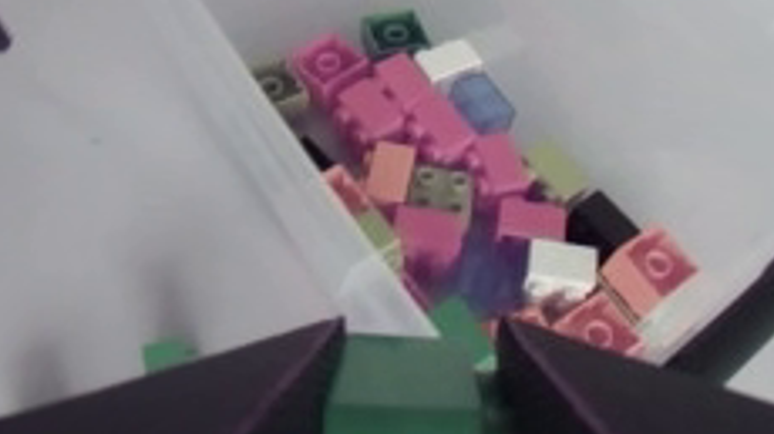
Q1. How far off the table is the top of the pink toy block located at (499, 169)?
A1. 3.5 cm

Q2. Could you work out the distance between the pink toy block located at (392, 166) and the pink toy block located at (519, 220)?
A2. 6.6 cm

